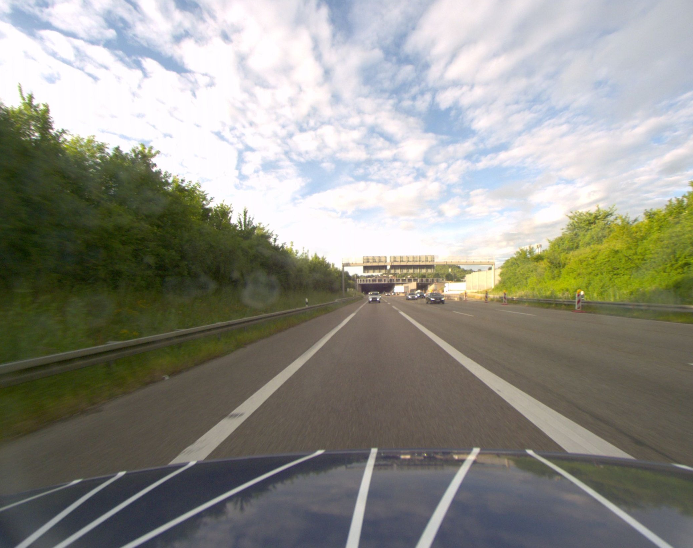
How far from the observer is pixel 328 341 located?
423 inches

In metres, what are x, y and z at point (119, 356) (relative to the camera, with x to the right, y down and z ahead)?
(-4.12, 1.53, 5.88)

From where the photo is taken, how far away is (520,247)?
49.3 metres

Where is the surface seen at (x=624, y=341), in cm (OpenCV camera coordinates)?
(814, 197, 796)

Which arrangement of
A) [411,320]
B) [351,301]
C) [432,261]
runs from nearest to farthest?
[411,320] → [351,301] → [432,261]

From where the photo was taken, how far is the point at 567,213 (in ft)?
150

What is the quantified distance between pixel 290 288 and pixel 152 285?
20818 mm

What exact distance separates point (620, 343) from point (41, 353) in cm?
1336

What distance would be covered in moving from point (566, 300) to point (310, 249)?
40055mm

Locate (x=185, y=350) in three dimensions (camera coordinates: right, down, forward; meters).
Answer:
(-4.39, 2.15, 8.70)

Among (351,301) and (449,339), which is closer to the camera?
(449,339)

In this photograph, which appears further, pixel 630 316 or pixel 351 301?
pixel 351 301

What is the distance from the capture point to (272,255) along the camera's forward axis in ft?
88.8

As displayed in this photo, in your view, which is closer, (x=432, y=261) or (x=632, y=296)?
(x=632, y=296)

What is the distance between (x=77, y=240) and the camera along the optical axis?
1090 cm

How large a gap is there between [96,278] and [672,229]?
32.7 m

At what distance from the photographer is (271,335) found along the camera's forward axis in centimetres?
1244

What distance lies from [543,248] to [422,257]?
21925 millimetres

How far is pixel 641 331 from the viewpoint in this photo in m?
9.82

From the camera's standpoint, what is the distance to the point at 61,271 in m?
11.1

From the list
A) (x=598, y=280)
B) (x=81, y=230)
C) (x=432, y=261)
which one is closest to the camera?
(x=81, y=230)

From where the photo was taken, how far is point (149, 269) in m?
14.3

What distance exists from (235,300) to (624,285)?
28.3 meters
